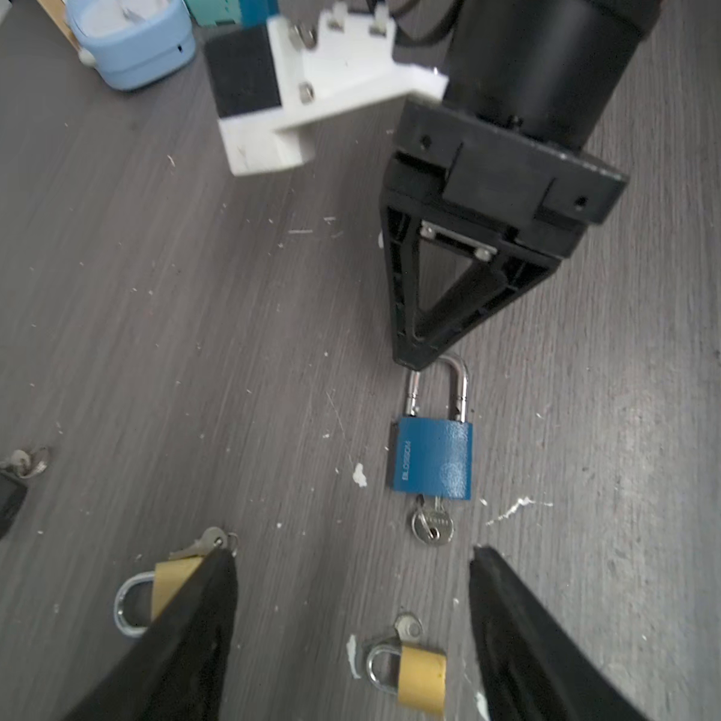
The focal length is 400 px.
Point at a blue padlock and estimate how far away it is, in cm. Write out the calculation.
Pixel: (436, 441)
Endpoints: (398, 424), (472, 427)
Size in the image = sqrt((472 - 398)**2 + (427 - 424)**2) = 74 px
True size ~ 3.7 cm
Distance = focal length * true size / size in the image = 400 * 3.7 / 74 = 20.0 cm
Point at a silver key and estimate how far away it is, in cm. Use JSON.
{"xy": [432, 524], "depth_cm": 20.1}
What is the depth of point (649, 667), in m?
0.17
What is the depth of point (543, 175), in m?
0.11
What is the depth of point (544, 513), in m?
0.19
